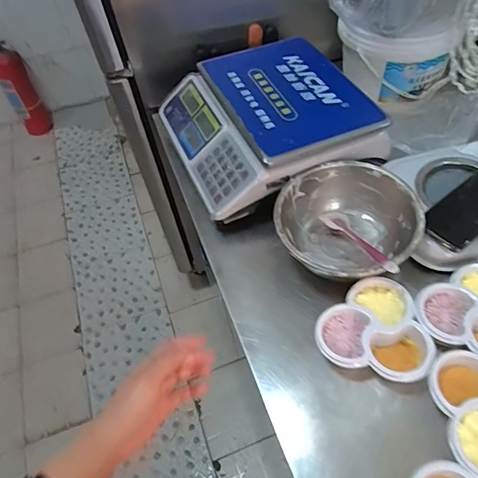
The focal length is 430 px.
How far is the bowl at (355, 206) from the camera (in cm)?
65.8
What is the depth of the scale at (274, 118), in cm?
75.8
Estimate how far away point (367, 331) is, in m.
0.546
